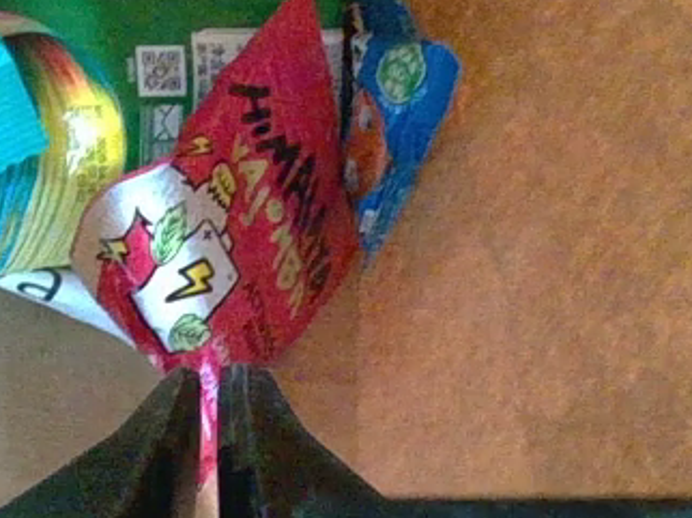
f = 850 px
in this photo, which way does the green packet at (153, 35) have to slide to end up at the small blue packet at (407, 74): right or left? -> Right
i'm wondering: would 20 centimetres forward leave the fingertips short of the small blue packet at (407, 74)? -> No
